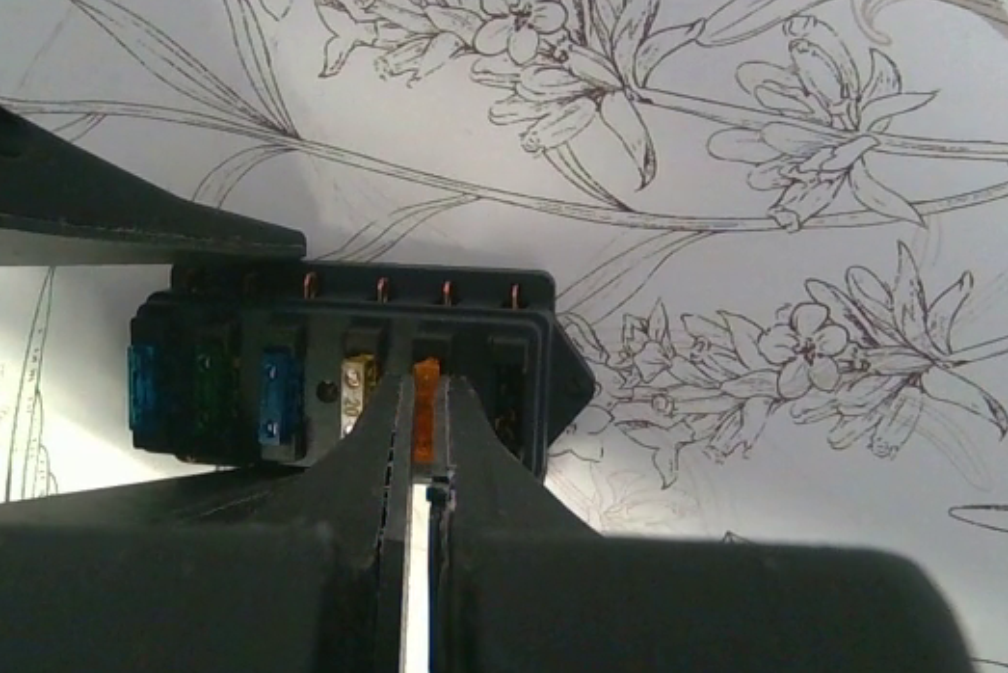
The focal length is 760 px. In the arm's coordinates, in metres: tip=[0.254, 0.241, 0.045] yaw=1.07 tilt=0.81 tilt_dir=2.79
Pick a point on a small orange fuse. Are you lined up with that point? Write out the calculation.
Small orange fuse: pixel (426, 415)
Spot straight below the gripper: (434, 363)
Error right in the picture ≈ 0.008 m
Error up in the picture ≈ 0.001 m
Picture right, in the arm's axes = (cos(yaw), sin(yaw)) = (cos(1.07), sin(1.07)) = (0.480, 0.877)
Picture up, in the arm's axes = (-sin(yaw), cos(yaw)) = (-0.877, 0.480)
Move = error right × picture right + error up × picture up = 0.008 × (0.480, 0.877) + 0.001 × (-0.877, 0.480) = (0.003, 0.007) m
Target = tip + move = (0.254, 0.241) + (0.003, 0.007) = (0.257, 0.248) m
Distance to move = √(0.003² + 0.007²) = 0.008 m
Lined up (within 0.02 m)? 0.008 < 0.02, so yes
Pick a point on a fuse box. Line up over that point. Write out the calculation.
Fuse box: pixel (340, 367)
Spot straight below the gripper: (434, 363)
Error right in the picture ≈ -0.017 m
Error up in the picture ≈ 0.002 m
Picture right, in the arm's axes = (cos(yaw), sin(yaw)) = (cos(1.07), sin(1.07)) = (0.480, 0.877)
Picture up, in the arm's axes = (-sin(yaw), cos(yaw)) = (-0.877, 0.480)
Move = error right × picture right + error up × picture up = -0.017 × (0.480, 0.877) + 0.002 × (-0.877, 0.480) = (-0.010, -0.014) m
Target = tip + move = (0.254, 0.241) + (-0.010, -0.014) = (0.244, 0.227) m
Distance to move = √((-0.010)² + (-0.014)²) = 0.017 m
Already lined up (within 0.02 m)? 0.017 < 0.02, so yes
